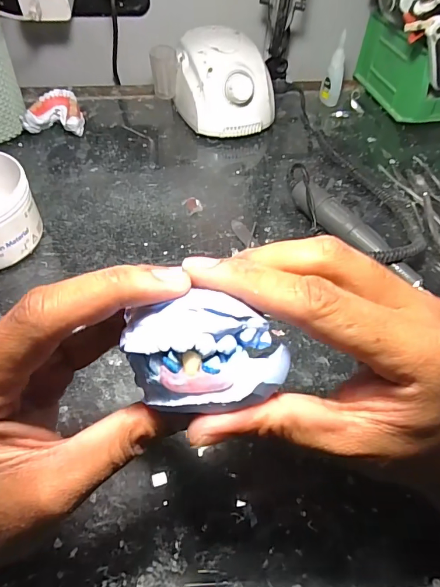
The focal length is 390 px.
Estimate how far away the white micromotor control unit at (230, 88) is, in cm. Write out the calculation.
Edges: (222, 26), (222, 138)
True size ≈ 13.7 cm
Apparent size = 138 - 26 = 112 px
Depth = focal length × true size / apparent size = 390 × 13.7 / 112 = 47.7 cm
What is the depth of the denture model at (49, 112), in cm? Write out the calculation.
Edges: (20, 118), (84, 118)
True size ≈ 7.5 cm
Apparent size = 84 - 20 = 64 px
Depth = focal length × true size / apparent size = 390 × 7.5 / 64 = 45.7 cm
